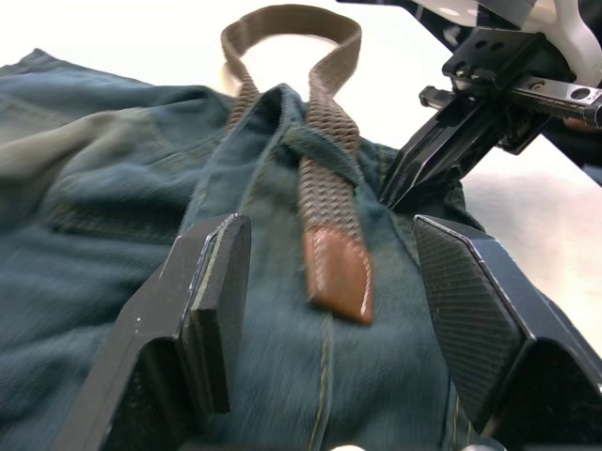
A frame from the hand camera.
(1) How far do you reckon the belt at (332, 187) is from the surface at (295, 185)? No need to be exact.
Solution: 16 mm
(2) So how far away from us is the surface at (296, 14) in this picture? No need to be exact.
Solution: 341 mm
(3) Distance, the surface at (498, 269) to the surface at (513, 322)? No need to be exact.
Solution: 11 mm
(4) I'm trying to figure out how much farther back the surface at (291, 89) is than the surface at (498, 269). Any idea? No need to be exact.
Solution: 120 mm
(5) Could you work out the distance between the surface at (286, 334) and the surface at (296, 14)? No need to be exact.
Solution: 321 mm
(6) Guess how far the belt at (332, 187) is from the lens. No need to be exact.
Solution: 162 mm
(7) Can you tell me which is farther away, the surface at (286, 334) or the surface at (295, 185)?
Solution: the surface at (295, 185)
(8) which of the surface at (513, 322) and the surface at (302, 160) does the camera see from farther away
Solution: the surface at (302, 160)
